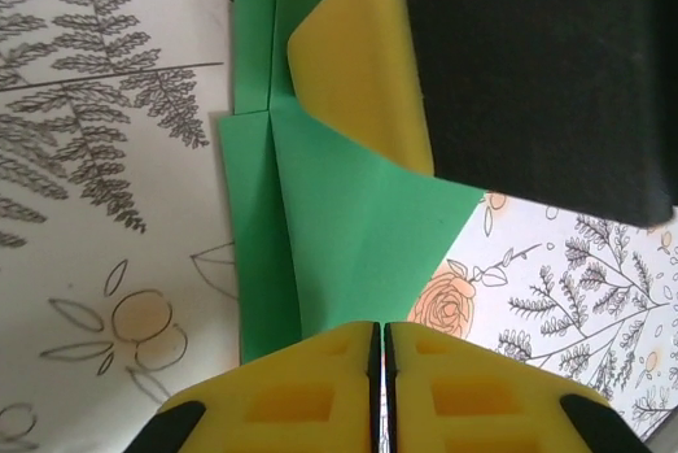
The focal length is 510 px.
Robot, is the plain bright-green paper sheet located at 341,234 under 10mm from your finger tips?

no

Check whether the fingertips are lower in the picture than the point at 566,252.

yes

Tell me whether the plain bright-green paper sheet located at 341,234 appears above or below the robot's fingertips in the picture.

above

